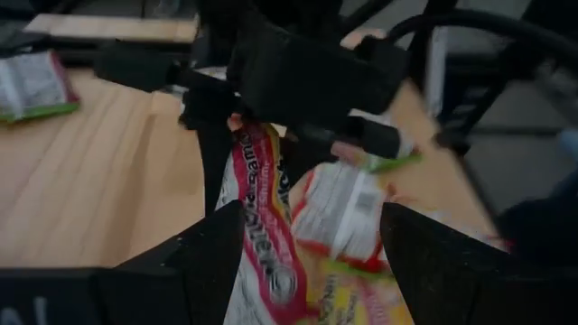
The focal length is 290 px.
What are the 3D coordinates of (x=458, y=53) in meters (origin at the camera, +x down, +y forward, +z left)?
(-0.234, 0.606, -0.349)

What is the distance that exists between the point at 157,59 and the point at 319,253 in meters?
0.247

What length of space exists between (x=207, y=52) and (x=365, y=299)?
462mm

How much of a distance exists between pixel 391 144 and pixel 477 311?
139 mm

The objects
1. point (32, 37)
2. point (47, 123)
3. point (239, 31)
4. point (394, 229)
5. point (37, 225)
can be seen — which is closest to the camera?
point (394, 229)

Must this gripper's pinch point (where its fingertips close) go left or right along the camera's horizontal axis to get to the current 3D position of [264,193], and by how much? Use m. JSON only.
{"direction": "left", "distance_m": 0.025}

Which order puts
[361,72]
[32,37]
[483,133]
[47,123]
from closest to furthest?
[361,72]
[47,123]
[32,37]
[483,133]

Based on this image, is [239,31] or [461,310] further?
[239,31]

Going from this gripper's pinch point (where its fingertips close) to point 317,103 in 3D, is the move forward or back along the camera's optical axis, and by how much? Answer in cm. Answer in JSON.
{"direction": "forward", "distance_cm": 2.3}

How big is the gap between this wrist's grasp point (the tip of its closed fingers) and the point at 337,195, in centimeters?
23.9

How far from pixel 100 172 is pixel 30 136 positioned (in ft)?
0.423

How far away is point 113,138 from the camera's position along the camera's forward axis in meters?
0.418

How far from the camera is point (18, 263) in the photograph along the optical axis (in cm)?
29.9

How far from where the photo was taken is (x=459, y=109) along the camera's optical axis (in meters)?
0.642

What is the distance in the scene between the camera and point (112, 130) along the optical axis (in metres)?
0.426

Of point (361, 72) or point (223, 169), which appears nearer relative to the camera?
point (361, 72)

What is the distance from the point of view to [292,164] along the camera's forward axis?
187mm

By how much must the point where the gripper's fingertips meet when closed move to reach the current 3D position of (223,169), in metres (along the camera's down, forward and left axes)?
(-0.017, 0.062, 0.050)

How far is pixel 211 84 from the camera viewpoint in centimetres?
16.6

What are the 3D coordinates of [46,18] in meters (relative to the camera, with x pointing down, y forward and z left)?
(-0.301, 0.591, 0.500)

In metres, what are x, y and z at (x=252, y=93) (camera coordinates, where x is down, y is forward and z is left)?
(-0.032, 0.128, 0.017)

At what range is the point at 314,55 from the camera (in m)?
0.118

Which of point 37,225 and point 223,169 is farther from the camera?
point 37,225

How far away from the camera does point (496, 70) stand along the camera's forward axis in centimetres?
59.0

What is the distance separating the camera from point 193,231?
0.078 metres

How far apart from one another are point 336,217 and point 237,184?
19.0 cm

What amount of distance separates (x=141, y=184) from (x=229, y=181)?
0.853 ft
